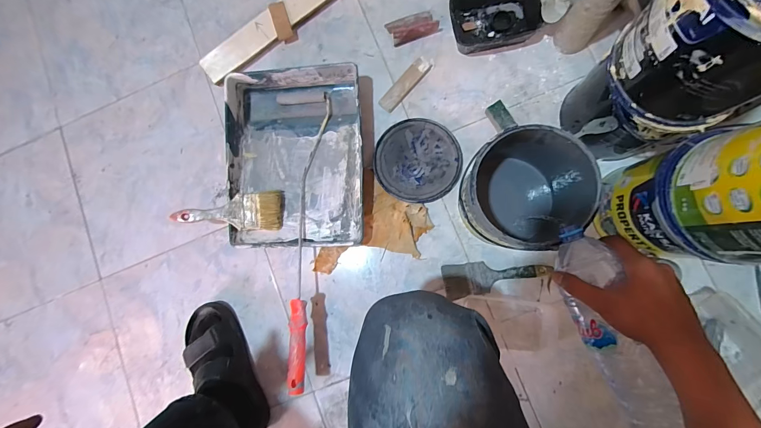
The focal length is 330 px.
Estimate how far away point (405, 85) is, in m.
0.698
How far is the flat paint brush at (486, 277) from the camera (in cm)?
63.9
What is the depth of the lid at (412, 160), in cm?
68.5
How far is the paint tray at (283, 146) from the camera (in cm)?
68.7
